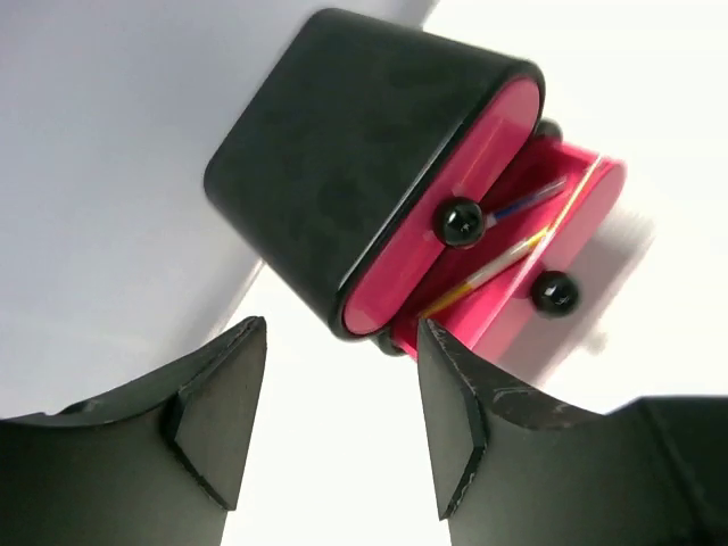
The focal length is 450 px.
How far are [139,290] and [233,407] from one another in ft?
1.432

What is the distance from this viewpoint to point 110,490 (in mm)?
60

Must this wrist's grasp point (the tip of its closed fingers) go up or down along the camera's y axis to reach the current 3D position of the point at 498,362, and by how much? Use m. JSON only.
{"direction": "down", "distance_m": 0.054}

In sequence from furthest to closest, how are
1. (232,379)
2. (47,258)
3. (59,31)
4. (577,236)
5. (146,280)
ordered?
1. (146,280)
2. (47,258)
3. (59,31)
4. (577,236)
5. (232,379)

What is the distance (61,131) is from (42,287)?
15.2 cm

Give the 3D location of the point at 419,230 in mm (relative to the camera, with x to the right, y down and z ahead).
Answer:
(37, -27, 257)

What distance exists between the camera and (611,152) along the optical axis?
0.368m

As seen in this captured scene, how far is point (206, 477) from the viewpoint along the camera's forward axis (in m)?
0.093

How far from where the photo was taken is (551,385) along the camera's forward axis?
0.343m

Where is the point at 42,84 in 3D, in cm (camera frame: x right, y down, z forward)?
(-24.8, -15.3, 35.0)

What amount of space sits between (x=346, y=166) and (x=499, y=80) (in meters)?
0.098

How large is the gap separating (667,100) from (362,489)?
418 millimetres

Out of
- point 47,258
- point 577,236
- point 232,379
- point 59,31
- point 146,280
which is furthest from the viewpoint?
point 146,280

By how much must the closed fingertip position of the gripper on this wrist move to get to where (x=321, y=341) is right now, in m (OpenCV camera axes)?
(-0.031, 0.052, 0.328)

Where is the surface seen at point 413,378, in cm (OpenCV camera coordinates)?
(5.3, 9.2, 40.8)

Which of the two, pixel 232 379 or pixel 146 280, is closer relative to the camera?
pixel 232 379

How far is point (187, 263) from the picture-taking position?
518mm

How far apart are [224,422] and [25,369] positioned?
1.539 feet

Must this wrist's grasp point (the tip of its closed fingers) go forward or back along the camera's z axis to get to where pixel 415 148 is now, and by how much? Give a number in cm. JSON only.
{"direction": "forward", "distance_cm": 9.9}

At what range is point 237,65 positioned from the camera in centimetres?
44.4

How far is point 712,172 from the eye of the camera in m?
0.325

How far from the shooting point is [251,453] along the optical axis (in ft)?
1.591

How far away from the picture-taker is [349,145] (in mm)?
277

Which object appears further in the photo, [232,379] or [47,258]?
[47,258]

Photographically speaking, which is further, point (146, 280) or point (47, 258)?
point (146, 280)

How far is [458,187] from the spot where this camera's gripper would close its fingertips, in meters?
0.144

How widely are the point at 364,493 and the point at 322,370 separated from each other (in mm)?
125
